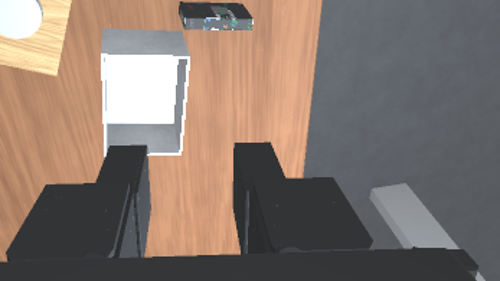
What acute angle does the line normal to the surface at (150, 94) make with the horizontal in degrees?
90

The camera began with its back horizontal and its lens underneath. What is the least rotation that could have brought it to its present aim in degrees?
39

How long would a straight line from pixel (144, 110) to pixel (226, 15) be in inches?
5.9

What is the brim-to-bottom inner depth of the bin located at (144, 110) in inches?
2.3

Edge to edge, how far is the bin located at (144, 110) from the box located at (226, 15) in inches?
0.8

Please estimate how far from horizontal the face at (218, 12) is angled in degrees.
89

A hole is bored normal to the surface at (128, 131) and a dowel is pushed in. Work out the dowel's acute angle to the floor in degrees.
0

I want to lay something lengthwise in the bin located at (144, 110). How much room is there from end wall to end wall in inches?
4.3

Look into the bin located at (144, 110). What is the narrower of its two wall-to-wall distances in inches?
3.0

